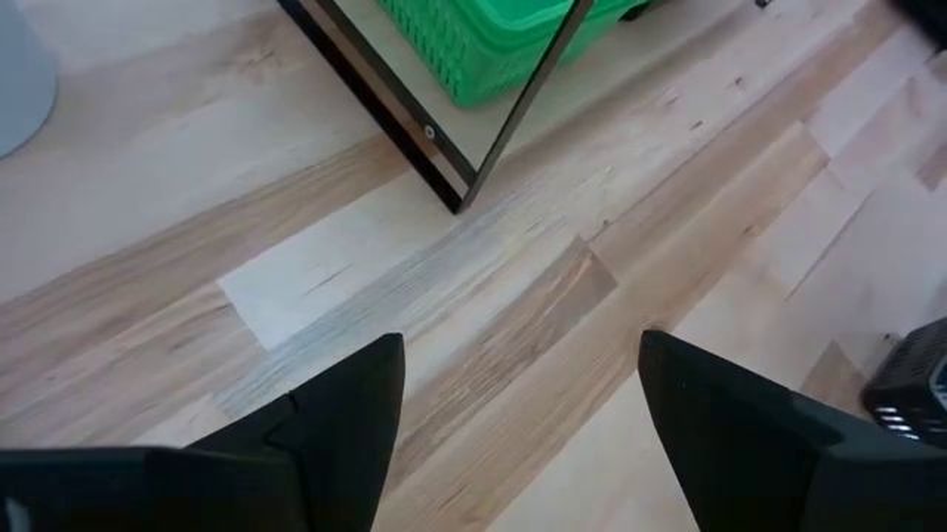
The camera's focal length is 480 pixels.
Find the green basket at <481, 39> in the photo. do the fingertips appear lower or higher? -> Lower
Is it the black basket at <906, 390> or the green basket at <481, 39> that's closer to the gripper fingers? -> The green basket
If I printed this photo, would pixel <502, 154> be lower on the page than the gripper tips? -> No
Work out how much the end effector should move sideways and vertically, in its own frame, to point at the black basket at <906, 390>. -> Right: 0.261 m, then down: 0.119 m
